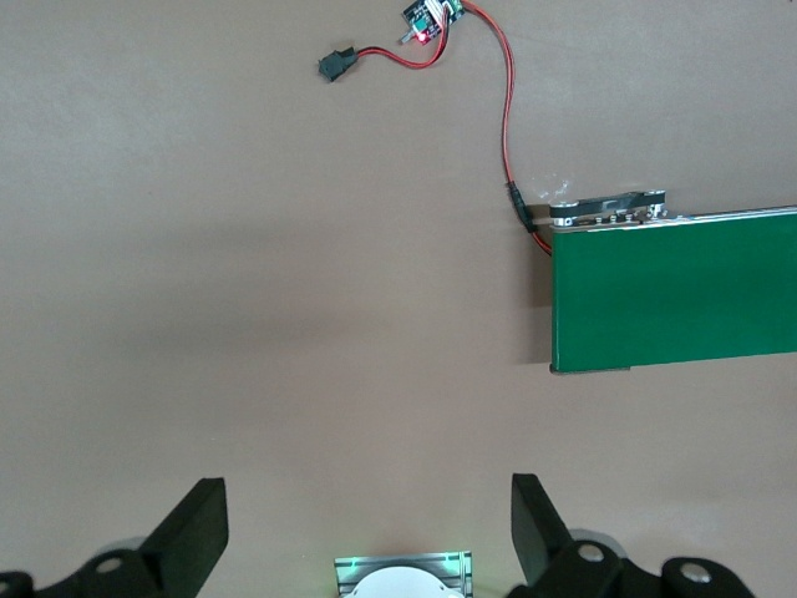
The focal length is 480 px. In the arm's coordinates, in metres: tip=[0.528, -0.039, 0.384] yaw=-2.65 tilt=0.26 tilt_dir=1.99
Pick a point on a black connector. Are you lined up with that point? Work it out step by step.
Black connector: pixel (333, 65)
Going straight down, the gripper lands at: (398, 239)
Gap right in the image: about -0.058 m
Gap up in the image: about 0.175 m
Image right, in the arm's axes = (cos(yaw), sin(yaw)) = (cos(-2.65), sin(-2.65)) = (-0.882, -0.472)
Image up, in the arm's axes = (-sin(yaw), cos(yaw)) = (0.472, -0.882)
Move = gap right * image right + gap up * image up = -0.058 * (-0.882, -0.472) + 0.175 * (0.472, -0.882) = (0.134, -0.127) m
Target = tip + move = (0.528, -0.039) + (0.134, -0.127) = (0.662, -0.166) m
Distance to move = sqrt(0.134^2 + (-0.127)^2) = 0.185 m
Lined up (within 0.02 m)? 0.185 >= 0.02, so no
